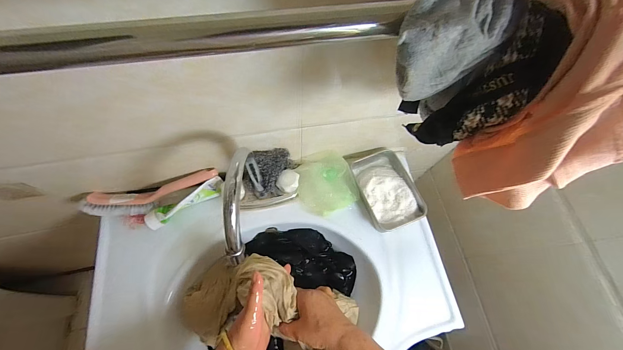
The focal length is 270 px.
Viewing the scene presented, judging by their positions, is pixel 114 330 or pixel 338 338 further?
pixel 114 330

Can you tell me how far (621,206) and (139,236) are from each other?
0.718 metres

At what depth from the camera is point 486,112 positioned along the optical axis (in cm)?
16.4

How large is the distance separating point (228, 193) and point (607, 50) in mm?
293

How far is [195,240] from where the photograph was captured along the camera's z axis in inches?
19.57

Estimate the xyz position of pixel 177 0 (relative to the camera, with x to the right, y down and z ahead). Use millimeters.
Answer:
(-106, -137, 213)

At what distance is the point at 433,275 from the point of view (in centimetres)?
48.9

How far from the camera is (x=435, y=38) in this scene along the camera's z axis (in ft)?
0.439

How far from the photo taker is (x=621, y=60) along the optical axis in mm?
118

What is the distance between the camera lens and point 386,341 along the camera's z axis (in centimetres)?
43.7

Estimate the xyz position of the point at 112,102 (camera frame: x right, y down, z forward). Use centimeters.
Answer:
(-22.3, -8.2, 30.5)

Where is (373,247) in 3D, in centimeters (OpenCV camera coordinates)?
(11.6, 13.6, 50.6)

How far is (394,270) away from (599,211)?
29.6 centimetres

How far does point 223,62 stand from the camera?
0.275 m

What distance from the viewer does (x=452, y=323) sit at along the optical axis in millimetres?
455

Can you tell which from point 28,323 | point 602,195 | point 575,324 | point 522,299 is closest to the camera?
point 602,195

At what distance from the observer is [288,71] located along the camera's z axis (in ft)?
1.016

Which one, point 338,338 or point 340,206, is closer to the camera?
point 338,338

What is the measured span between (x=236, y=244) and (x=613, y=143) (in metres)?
0.312

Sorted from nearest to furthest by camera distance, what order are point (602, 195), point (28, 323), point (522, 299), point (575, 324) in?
point (602, 195) < point (575, 324) < point (522, 299) < point (28, 323)

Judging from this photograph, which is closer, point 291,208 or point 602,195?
point 602,195

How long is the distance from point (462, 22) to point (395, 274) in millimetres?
451

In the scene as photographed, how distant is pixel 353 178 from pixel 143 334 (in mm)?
437
